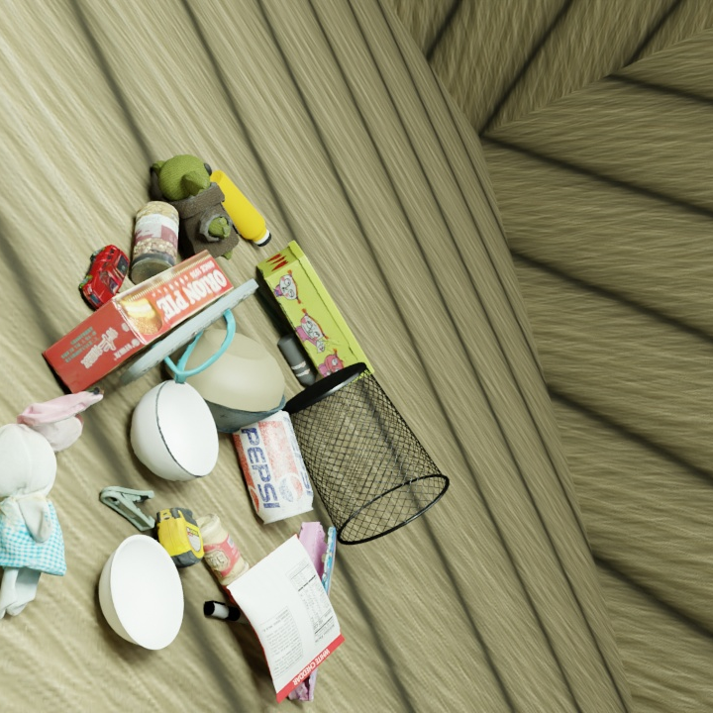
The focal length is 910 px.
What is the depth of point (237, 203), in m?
1.382
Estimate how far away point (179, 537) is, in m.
0.969
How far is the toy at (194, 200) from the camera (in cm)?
121.4
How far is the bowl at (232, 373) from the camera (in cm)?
111.2
